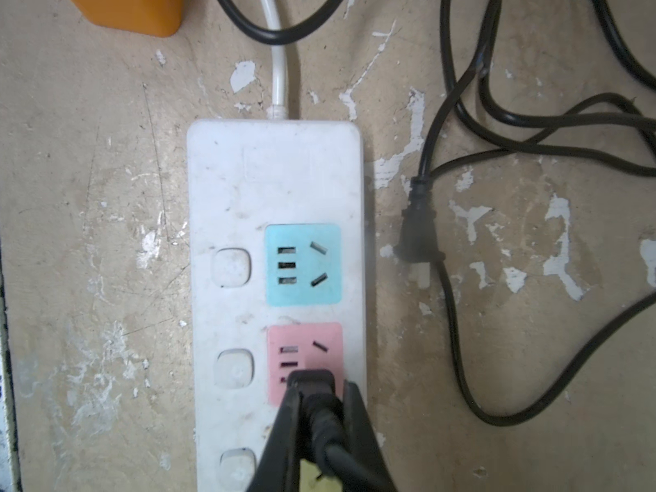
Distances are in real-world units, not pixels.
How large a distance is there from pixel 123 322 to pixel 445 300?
178mm

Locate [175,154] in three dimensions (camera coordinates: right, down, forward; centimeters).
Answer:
(-8.1, -4.5, 14.2)

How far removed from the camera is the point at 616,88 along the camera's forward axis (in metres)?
0.181

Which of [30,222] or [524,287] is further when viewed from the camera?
[524,287]

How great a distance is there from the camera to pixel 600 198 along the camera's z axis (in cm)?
18.1

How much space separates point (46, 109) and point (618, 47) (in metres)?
0.327

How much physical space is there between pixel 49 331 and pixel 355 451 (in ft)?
0.542

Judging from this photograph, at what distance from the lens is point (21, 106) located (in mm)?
130

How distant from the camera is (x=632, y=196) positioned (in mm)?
185

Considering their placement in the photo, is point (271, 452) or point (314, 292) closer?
point (271, 452)

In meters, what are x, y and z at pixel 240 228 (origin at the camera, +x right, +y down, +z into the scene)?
(-0.038, -0.007, 0.117)

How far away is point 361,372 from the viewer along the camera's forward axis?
126mm

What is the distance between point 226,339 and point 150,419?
75 mm

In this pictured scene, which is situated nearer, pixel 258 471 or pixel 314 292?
pixel 258 471

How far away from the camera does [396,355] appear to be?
0.163 metres

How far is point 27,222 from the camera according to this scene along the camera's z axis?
0.132 m

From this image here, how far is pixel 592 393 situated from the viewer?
0.183 meters

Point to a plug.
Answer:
(311, 377)
